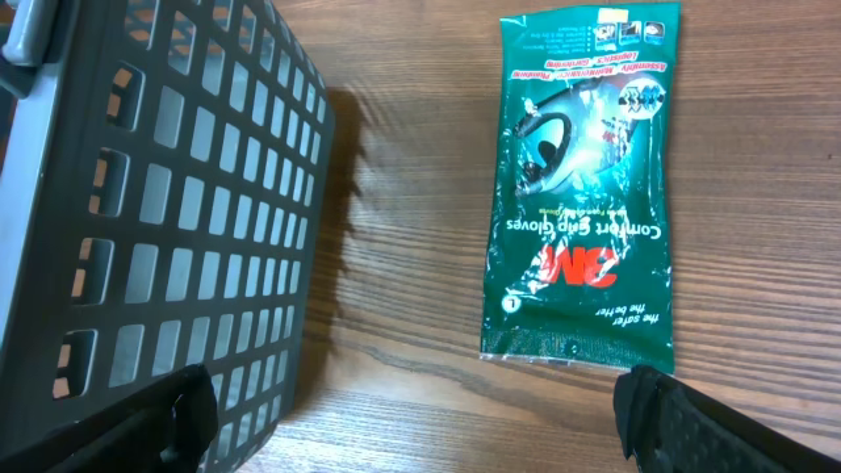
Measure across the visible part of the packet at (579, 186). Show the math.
Real size ≈ 12.8 cm
Edge pixels: (495, 185), (663, 188)
Size in the image = √((663 − 495)² + (188 − 185)²) = 168 px
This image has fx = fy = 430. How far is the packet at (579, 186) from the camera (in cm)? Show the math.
Distance = focal length × real size ÷ size in the image = 430 × 12.8 ÷ 168 = 32.8 cm
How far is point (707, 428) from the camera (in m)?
0.07
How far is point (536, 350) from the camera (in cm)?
33.2
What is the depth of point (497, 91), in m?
0.38
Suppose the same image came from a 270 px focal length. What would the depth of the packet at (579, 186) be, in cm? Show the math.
Distance = focal length × real size ÷ size in the image = 270 × 12.8 ÷ 168 = 20.6 cm
